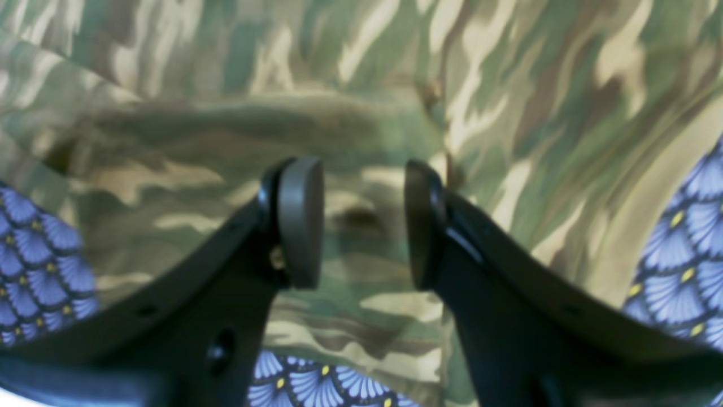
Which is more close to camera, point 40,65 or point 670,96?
Point 670,96

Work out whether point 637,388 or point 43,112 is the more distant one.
Point 43,112

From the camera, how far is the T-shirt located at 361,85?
About 15.2 cm

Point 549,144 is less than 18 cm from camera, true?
Yes

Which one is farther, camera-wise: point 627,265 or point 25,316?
Point 25,316

